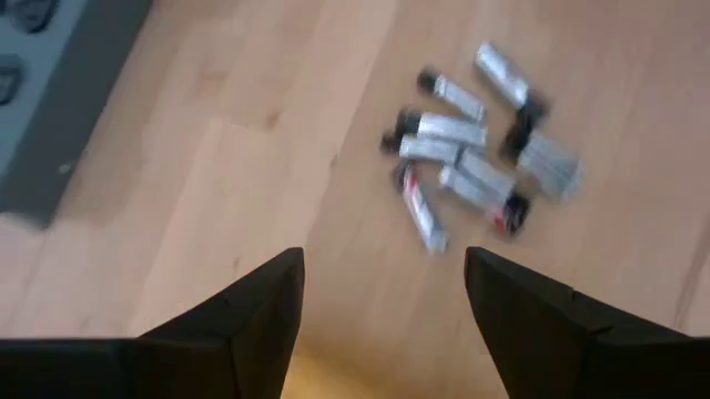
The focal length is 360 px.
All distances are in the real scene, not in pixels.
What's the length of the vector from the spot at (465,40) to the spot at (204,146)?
0.172 metres.
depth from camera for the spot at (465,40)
0.205 metres.
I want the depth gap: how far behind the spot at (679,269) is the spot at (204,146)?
0.059 metres.
